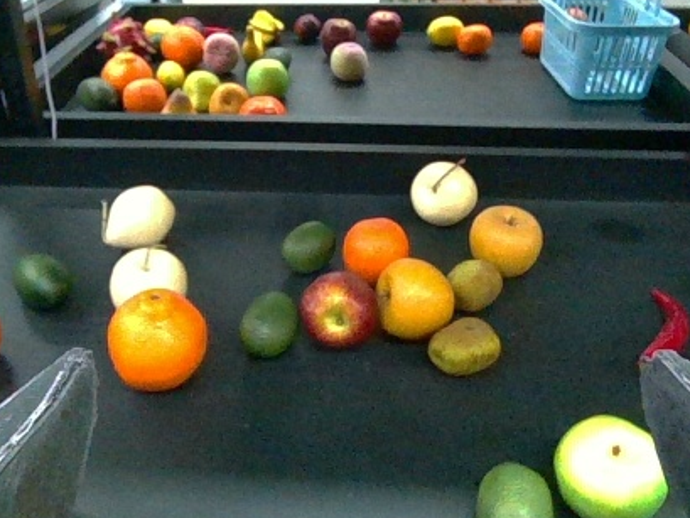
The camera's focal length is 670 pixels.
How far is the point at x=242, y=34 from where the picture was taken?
The depth is 175.6 cm.
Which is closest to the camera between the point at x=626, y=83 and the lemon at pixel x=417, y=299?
The lemon at pixel x=417, y=299 is nearer.
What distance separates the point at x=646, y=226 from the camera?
It's roughly 92.7 cm from the lens.
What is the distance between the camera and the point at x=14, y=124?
I'd estimate 101.8 cm.
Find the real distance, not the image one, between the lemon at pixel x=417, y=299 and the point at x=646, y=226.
About 41.0 cm apart.
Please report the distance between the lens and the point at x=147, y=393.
Depth: 65.5 cm.
